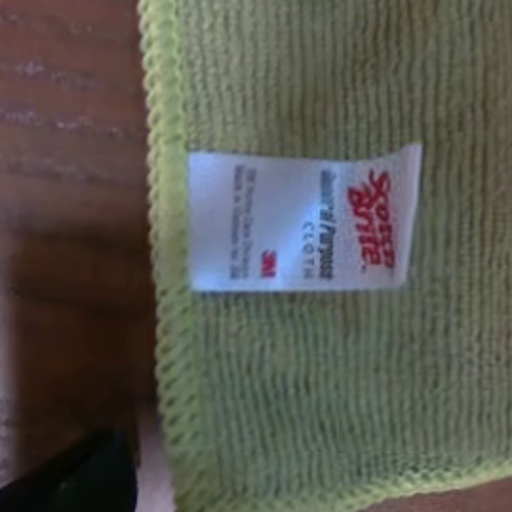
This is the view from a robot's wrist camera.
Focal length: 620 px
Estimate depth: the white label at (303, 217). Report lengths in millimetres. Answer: Maybe 97 millimetres.
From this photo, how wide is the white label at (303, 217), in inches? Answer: roughly 0.8 inches
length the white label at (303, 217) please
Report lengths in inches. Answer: Somewhere around 1.4 inches.
